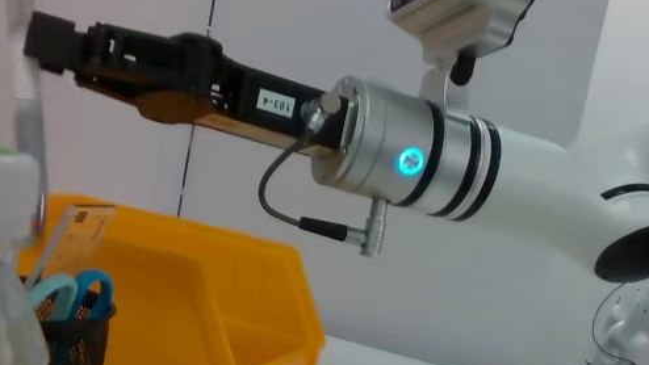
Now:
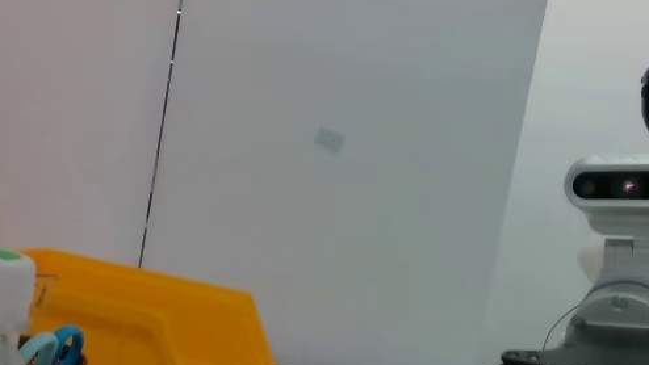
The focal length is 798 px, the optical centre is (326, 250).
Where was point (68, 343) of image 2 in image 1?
[94, 289]
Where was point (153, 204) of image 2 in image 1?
[192, 156]
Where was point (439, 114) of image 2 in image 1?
[502, 62]
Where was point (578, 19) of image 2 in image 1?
out of view
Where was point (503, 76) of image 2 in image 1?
[575, 20]
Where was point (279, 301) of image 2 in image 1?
[323, 261]
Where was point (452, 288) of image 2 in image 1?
[510, 251]
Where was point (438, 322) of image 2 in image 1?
[494, 287]
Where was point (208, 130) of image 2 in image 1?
hidden
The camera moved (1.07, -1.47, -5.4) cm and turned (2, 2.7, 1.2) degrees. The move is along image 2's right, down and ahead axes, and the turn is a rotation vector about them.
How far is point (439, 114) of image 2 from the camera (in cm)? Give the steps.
Same point in image 1: (502, 62)
Lens distortion: small
Without the rotation = (502, 62) rotated by (-2, -2.7, -1.2) degrees = (458, 90)
Shift in y = 90 - 114 = -24 px
Pixels from centre = 90 - 250 = -160 px
Depth = (focal length * move down - pixels from centre * move ahead) / shift = (798 * (-1.47) - (-160) * (-5.4)) / (-24) = (-1173.06 - 864) / (-24) = -2037.06 / (-24) = 84.9 cm
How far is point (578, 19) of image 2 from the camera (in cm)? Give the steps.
Same point in image 1: out of view, so can't triangulate
Depth ~ 242.4 cm
